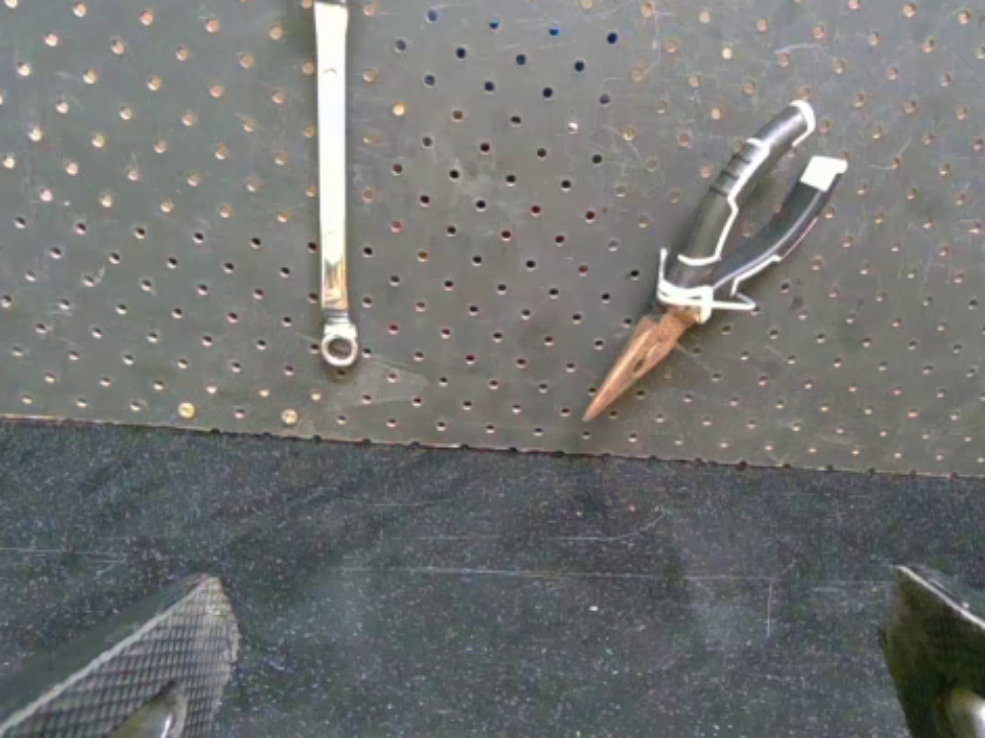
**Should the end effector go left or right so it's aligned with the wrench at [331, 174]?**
Left.

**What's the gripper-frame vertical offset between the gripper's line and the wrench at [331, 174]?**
0.016 metres up.

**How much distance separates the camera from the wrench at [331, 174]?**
0.308 metres.

